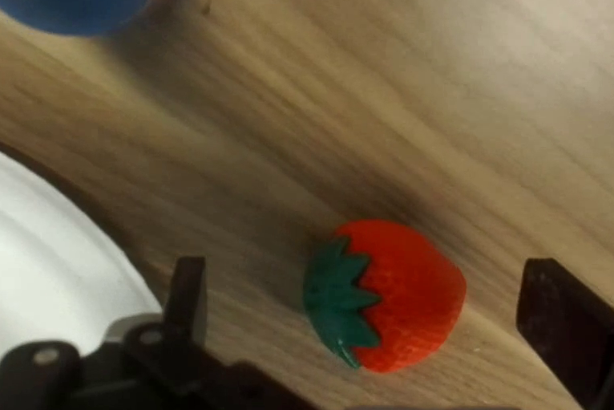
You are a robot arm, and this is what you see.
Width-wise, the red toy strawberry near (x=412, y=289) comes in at 0.044 m.
